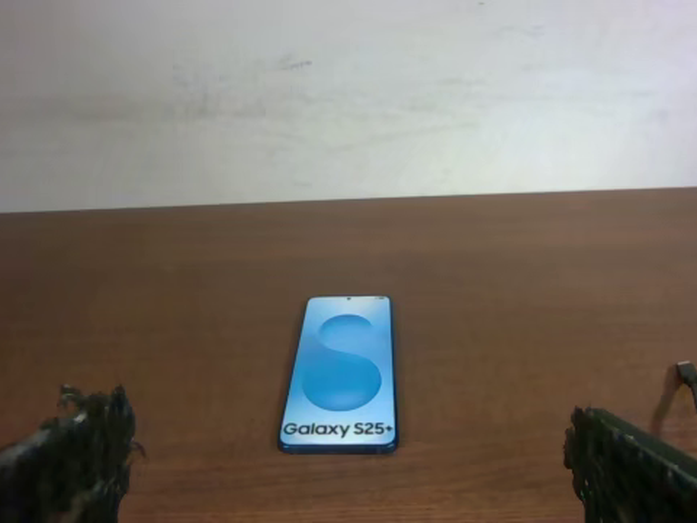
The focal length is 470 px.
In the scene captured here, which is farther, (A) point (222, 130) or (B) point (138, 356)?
(A) point (222, 130)

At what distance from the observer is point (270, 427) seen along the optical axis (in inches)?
12.28

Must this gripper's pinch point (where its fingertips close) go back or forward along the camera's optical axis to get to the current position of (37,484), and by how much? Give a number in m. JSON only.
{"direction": "back", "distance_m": 0.030}

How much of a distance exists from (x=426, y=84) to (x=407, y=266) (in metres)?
0.231

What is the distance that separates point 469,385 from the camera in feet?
1.107

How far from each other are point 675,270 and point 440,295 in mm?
240

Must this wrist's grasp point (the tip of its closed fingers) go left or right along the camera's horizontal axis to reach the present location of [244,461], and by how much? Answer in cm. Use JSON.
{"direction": "left", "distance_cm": 6.5}

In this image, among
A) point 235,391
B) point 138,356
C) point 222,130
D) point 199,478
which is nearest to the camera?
point 199,478

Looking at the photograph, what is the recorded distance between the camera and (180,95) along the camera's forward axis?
56.5cm

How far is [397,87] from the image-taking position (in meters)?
0.561

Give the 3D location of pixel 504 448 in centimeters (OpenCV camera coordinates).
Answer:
(9.7, 11.6, 28.9)

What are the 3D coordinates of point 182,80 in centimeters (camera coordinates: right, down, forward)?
(-19.5, -21.3, 55.7)

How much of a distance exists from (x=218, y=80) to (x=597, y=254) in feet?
1.534

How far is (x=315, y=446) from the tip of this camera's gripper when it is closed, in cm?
21.6

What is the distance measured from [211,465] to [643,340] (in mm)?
336

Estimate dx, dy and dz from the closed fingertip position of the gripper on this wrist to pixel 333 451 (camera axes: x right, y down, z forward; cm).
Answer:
(-1.1, 8.4, 19.8)

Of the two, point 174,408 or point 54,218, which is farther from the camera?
point 54,218

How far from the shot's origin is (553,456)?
11.12 inches

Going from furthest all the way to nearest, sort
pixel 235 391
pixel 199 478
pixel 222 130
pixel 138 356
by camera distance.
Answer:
pixel 222 130 > pixel 138 356 > pixel 235 391 > pixel 199 478

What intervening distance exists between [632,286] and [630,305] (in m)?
0.033

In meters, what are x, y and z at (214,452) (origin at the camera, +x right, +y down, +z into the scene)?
(-0.084, 0.120, 0.297)

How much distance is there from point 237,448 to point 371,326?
0.469ft

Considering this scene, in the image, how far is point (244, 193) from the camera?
24.77 inches

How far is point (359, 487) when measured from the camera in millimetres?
272

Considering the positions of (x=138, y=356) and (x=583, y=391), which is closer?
(x=583, y=391)

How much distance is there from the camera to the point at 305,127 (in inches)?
23.04

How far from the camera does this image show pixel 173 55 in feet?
1.783
